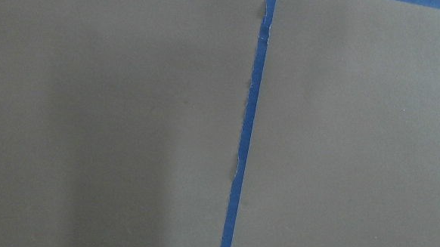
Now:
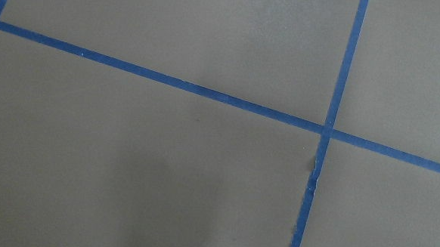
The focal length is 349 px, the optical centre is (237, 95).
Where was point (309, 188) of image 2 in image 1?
[262, 37]
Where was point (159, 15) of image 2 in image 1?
out of view
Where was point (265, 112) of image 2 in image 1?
out of view
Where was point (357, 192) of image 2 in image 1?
[316, 35]
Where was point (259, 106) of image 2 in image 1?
out of view
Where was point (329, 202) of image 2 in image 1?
[285, 49]
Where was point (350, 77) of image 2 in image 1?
out of view
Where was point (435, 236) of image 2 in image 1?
[402, 71]
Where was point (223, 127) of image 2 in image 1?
out of view
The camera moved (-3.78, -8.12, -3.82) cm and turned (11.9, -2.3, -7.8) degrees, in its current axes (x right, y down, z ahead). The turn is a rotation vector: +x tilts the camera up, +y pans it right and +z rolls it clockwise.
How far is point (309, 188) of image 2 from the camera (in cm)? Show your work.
Same point in image 1: (262, 37)
Lens distortion: small
With the camera's turn undone = (262, 37) rotated by (-11.9, 2.3, 7.8) degrees = (278, 115)
Shift in y = 115 - 188 = -73 px
Pixels from centre = 115 - 95 = 20 px
Depth = (focal length * move down - pixels from centre * move ahead) / shift = (349 * (-8.12) - 20 * (-3.82)) / (-73) = (-2833.88 - (-76.4)) / (-73) = -2757.48 / (-73) = 37.8 cm
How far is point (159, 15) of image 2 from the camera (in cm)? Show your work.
Same point in image 1: out of view, so can't triangulate
Depth by eye ≈ 40.7 cm
